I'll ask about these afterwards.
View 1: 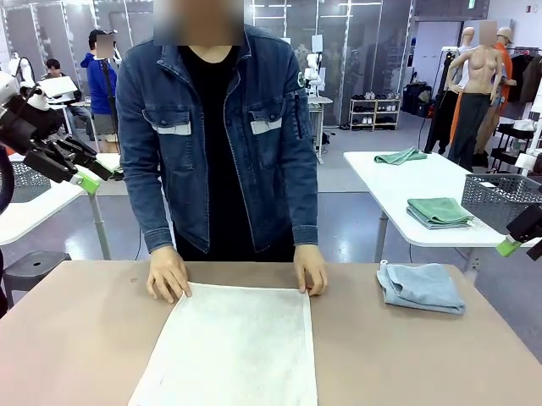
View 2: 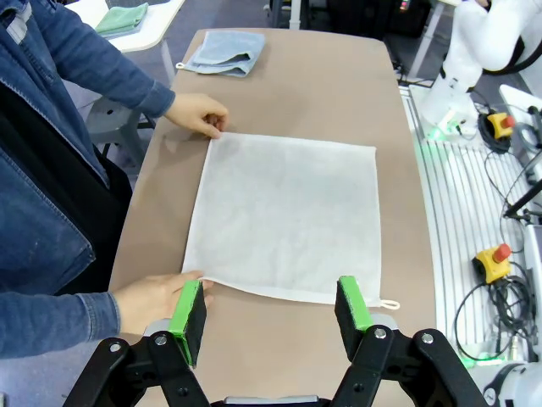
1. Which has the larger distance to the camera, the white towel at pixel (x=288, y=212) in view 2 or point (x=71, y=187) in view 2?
The white towel at pixel (x=288, y=212) in view 2.
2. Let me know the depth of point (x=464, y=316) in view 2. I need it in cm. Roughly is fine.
Around 60 cm.
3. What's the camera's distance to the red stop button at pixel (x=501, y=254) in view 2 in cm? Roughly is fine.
Around 57 cm.
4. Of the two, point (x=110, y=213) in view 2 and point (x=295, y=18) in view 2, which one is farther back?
Point (x=295, y=18) in view 2.
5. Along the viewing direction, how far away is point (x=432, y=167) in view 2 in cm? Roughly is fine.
Around 79 cm.
